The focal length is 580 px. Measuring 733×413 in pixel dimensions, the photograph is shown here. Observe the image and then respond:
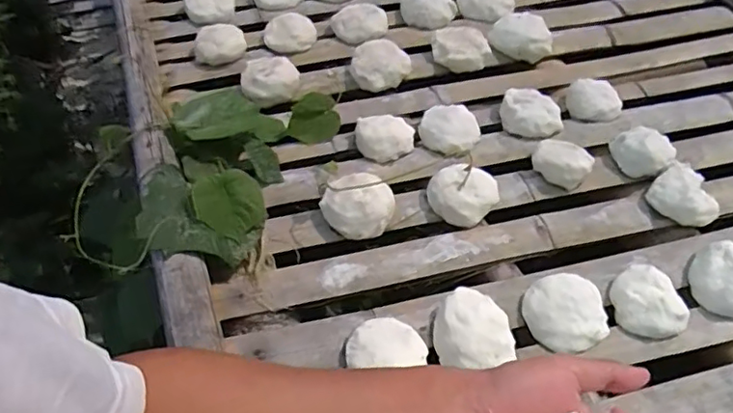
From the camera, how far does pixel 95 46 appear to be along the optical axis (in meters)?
2.153

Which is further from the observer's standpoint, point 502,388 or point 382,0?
point 382,0

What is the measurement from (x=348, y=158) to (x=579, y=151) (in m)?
0.296

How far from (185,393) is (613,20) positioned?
36.36 inches

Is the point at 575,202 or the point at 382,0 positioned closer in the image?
the point at 575,202

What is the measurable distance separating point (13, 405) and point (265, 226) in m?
0.440

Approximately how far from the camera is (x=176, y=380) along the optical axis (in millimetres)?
372

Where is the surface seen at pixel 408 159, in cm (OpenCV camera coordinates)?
(5.6, -6.2, 77.3)

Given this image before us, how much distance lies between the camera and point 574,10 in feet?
3.302

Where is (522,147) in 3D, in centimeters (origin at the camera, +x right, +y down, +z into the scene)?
(20.6, -7.9, 77.1)

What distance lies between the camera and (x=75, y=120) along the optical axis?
2048mm

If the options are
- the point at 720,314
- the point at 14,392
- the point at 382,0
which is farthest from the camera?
the point at 382,0

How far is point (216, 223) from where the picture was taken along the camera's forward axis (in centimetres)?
65.0

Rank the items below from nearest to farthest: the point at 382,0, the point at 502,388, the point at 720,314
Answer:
the point at 502,388, the point at 720,314, the point at 382,0

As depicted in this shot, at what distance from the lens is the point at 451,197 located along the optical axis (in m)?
0.697

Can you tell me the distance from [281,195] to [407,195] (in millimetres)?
160

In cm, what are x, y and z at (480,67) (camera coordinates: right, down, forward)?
(17.4, -21.2, 88.5)

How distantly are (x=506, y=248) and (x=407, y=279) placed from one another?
125 mm

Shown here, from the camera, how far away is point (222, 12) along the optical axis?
97.1cm

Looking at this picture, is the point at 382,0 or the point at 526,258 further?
the point at 382,0

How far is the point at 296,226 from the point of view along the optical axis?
70.6 cm

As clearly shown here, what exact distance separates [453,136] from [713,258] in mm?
328

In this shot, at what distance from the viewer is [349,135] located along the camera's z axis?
0.796 metres
